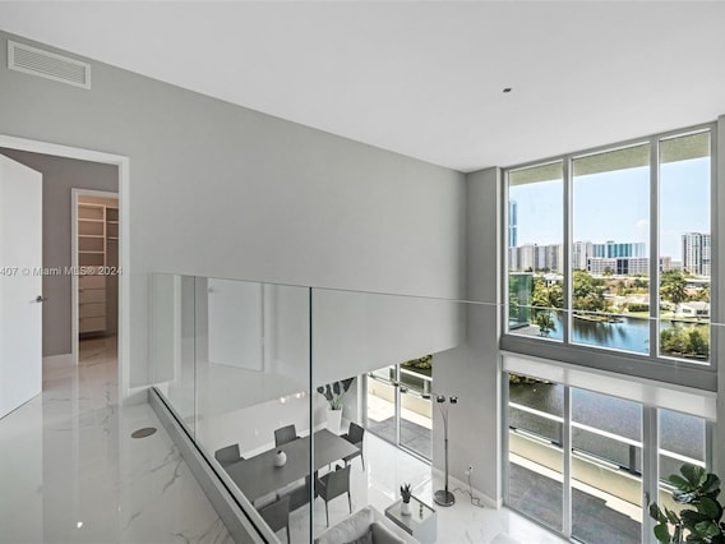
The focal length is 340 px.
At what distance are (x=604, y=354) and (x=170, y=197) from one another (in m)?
4.50

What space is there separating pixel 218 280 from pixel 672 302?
4.48 metres

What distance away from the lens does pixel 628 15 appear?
192 cm

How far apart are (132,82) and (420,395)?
427 cm

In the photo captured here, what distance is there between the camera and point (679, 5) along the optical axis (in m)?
1.85

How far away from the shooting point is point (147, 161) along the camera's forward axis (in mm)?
2564

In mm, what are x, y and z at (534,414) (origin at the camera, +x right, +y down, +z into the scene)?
(2111, 1748, 4171)

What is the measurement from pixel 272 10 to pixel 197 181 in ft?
4.62

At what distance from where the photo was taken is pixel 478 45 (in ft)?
7.23

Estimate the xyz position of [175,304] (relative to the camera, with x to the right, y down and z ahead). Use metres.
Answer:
(-1.29, 0.22, 2.38)

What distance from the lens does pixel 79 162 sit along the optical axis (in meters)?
4.10

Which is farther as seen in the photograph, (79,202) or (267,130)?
(79,202)

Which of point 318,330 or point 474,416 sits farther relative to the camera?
point 474,416

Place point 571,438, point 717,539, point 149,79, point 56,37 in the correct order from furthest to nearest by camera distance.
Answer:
point 571,438
point 149,79
point 56,37
point 717,539

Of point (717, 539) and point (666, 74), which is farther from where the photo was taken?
point (666, 74)

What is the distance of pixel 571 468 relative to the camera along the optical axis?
3.82m

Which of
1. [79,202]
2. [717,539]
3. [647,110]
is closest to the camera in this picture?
[717,539]

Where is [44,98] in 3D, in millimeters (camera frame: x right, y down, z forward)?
(-2025, -1100, 2210)

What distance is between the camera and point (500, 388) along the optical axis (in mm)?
4829

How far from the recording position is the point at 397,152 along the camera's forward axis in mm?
4295

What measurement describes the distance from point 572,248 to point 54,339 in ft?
20.8

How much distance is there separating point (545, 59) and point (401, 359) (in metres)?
3.25

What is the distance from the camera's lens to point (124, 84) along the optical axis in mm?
2484
